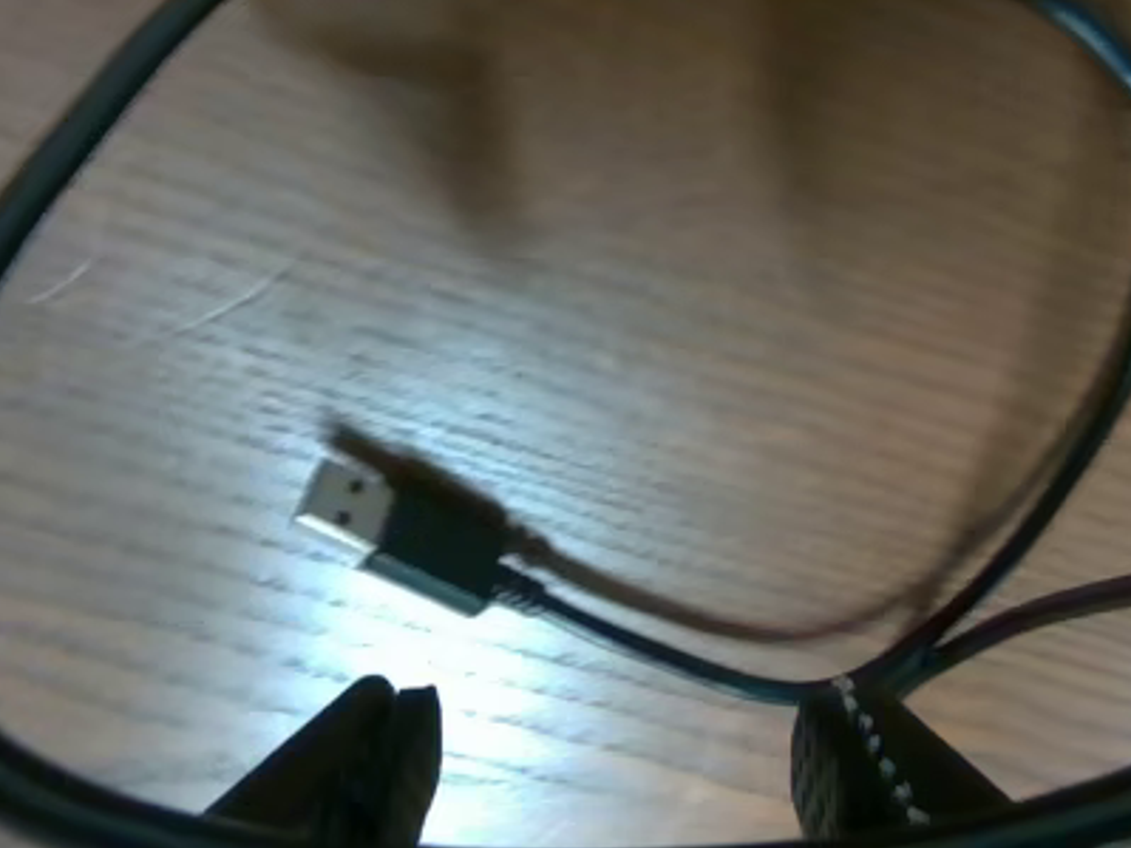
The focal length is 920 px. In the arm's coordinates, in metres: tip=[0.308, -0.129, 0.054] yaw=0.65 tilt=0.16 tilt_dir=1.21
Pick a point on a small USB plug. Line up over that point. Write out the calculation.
Small USB plug: at (426, 531)
Spot straight below the gripper: (562, 469)
Gap right in the image: about -0.022 m
Gap up in the image: about -0.008 m
Image right, in the arm's axes = (cos(yaw), sin(yaw)) = (cos(0.65), sin(0.65)) = (0.796, 0.605)
Image up, in the arm's axes = (-sin(yaw), cos(yaw)) = (-0.605, 0.796)
Move = gap right * image right + gap up * image up = -0.022 * (0.796, 0.605) + (-0.008) * (-0.605, 0.796) = (-0.013, -0.020) m
New position = tip + move = (0.308, -0.129) + (-0.013, -0.020) = (0.295, -0.149) m
Distance to move = sqrt((-0.013)^2 + (-0.020)^2) = 0.024 m
Lined up to begin with (within 0.02 m)? 0.024 >= 0.02, so no
